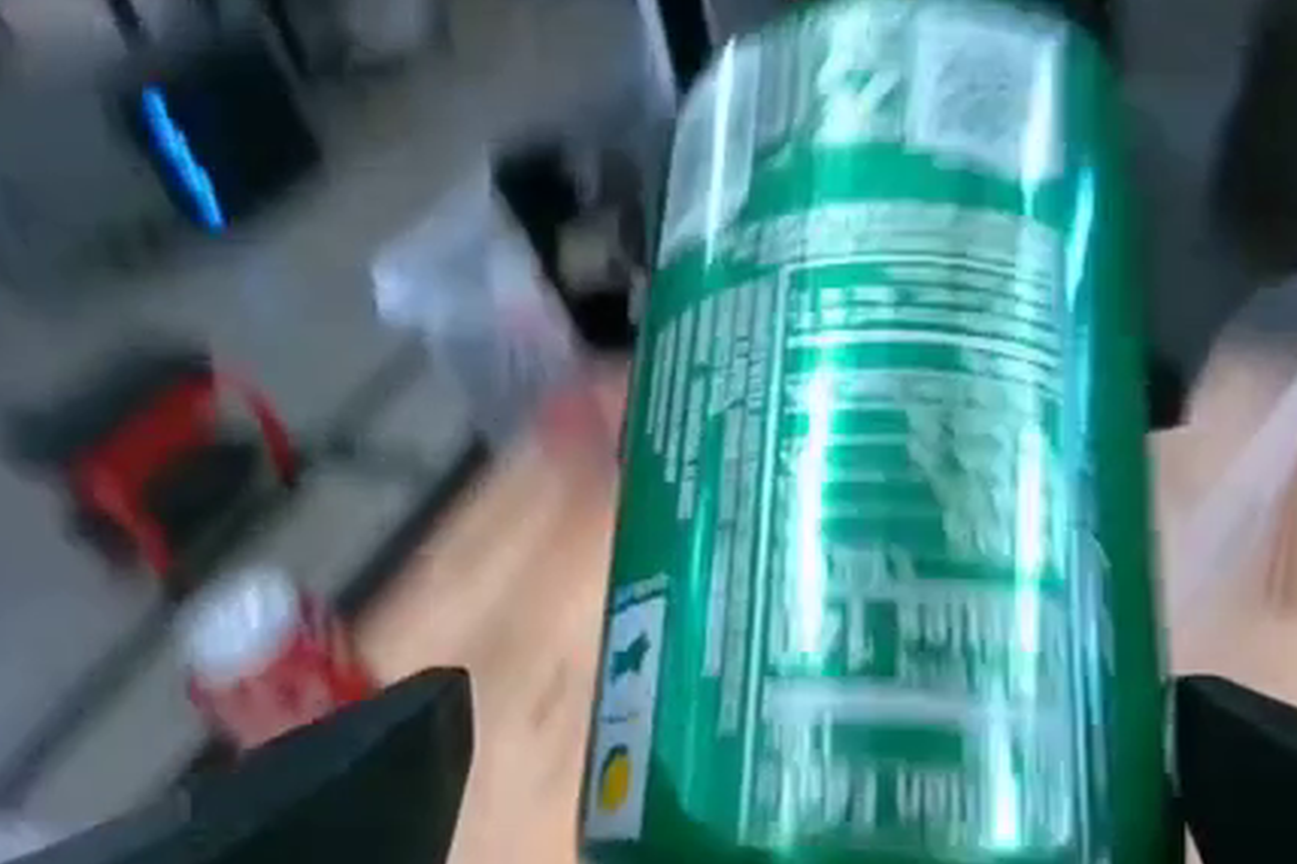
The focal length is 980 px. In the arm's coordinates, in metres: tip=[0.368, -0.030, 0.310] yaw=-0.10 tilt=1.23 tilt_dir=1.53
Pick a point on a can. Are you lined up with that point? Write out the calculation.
Can: pixel (892, 544)
Where the gripper would land if lowered vertically: (823, 722)
Offset right in the image: about 0.008 m
Offset up in the image: about -0.002 m
Image right, in the arm's axes = (cos(yaw), sin(yaw)) = (cos(-0.10), sin(-0.10)) = (0.995, -0.100)
Image up, in the arm's axes = (-sin(yaw), cos(yaw)) = (0.100, 0.995)
Move = offset right * image right + offset up * image up = 0.008 * (0.995, -0.100) + (-0.002) * (0.100, 0.995) = (0.008, -0.003) m
Goal = tip + move = (0.368, -0.030) + (0.008, -0.003) = (0.376, -0.033) m
Length of the move = sqrt(0.008^2 + (-0.003)^2) = 0.009 m
Lined up (within 0.02 m)? 0.009 < 0.02, so yes
